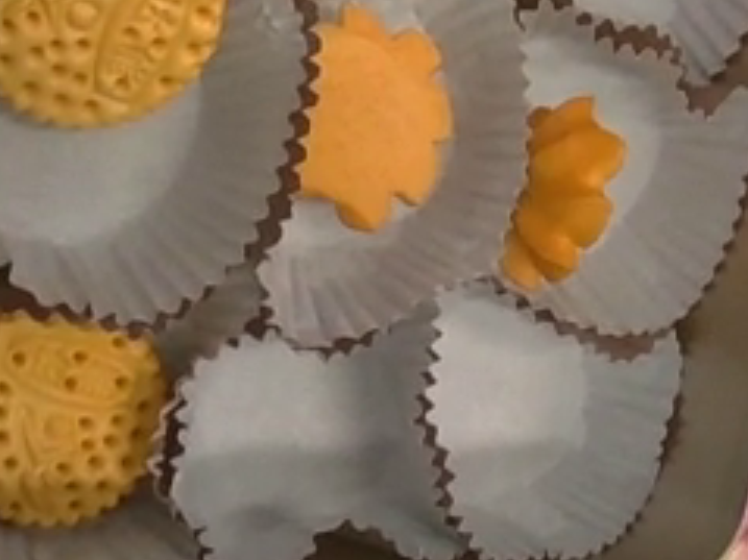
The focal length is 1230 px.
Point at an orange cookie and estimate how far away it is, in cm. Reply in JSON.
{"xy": [377, 142], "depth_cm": 25.5}
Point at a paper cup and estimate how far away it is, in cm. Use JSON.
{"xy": [549, 427], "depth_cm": 31.4}
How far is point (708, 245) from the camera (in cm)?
28.6
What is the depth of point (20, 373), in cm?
23.6
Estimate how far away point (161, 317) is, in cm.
23.1
